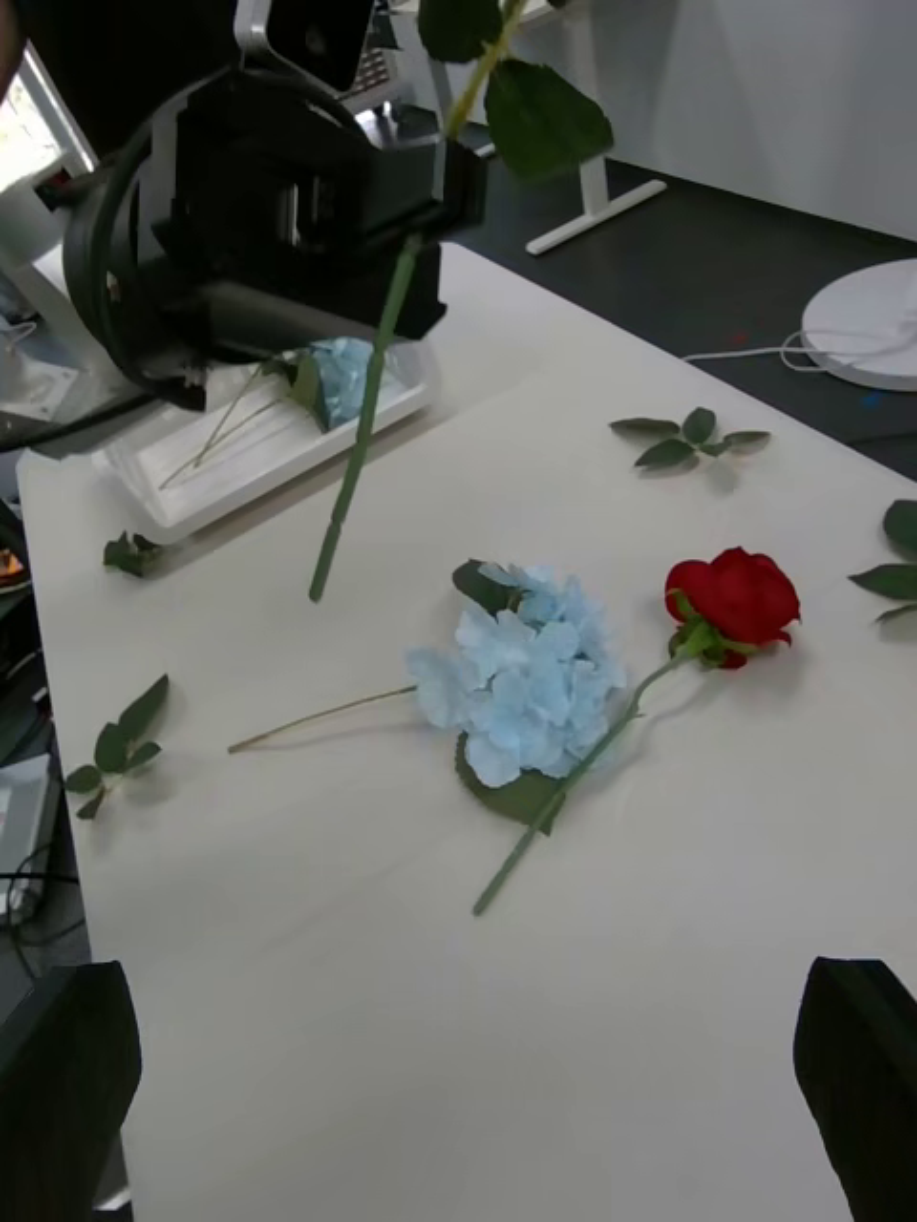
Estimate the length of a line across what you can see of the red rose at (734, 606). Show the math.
Physical span ~ 6.7 cm
Endpoints: (712, 560), (755, 648)
Apparent span = sqrt((755 - 712)**2 + (648 - 560)**2) = 98 px
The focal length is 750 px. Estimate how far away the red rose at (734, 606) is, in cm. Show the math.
Depth = focal length * physical span / apparent span = 750 * 6.7 / 98 = 51.3 cm
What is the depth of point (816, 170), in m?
2.20
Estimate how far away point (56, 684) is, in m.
0.72
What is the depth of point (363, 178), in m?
0.25
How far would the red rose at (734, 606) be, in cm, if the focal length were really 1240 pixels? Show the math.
Depth = focal length * physical span / apparent span = 1240 * 6.7 / 98 = 84.8 cm
